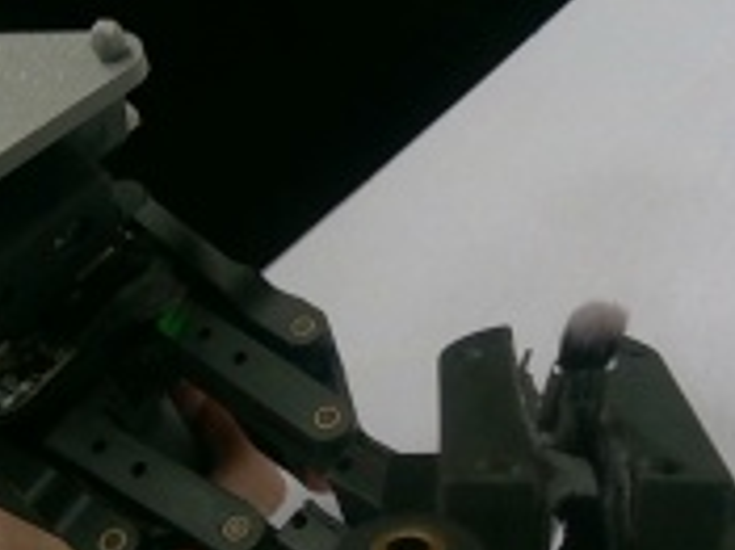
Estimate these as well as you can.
Q: closer to camera: the surface at <216, 144> or the surface at <585, 207>? Reply in plain English.
A: Should be the surface at <585, 207>.
Q: closer to camera: the surface at <543, 275> or the surface at <669, 480>? Reply in plain English.
A: Should be the surface at <669, 480>.
Q: closer to camera: the surface at <346, 497> or the surface at <258, 52>? Reply in plain English.
A: Should be the surface at <346, 497>.
Q: Estimate how far from the lens the surface at <81, 497> is. No need to be exact. Reply in plain English.
A: Close to 17 cm.
